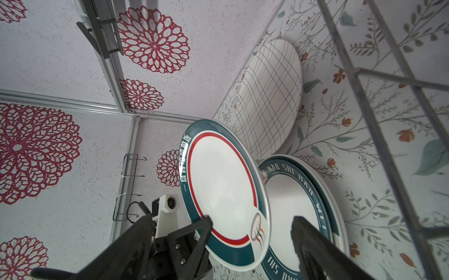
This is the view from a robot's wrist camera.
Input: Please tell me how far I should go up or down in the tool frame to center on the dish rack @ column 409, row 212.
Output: 39 millimetres down.
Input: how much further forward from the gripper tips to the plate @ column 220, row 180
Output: 104 millimetres.
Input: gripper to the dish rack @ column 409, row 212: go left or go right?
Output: Right.
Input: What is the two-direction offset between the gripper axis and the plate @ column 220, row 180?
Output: 4 millimetres left; 56 millimetres down.
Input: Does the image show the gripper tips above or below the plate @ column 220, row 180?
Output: Below.
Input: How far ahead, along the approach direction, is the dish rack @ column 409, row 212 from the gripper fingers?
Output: 43 millimetres.
